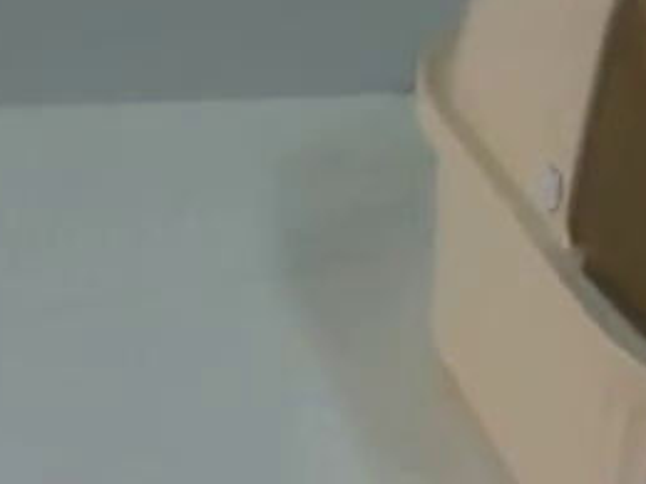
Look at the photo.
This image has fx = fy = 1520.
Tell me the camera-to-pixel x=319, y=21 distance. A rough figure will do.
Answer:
81 centimetres
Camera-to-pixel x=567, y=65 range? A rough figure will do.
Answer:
50 centimetres
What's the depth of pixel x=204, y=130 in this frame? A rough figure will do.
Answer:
80 centimetres
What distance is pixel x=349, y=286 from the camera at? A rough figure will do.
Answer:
70 centimetres
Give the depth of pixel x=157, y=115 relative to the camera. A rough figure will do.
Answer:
81 centimetres
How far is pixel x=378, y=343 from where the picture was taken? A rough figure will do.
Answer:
67 centimetres
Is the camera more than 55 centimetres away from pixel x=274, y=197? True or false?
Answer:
True
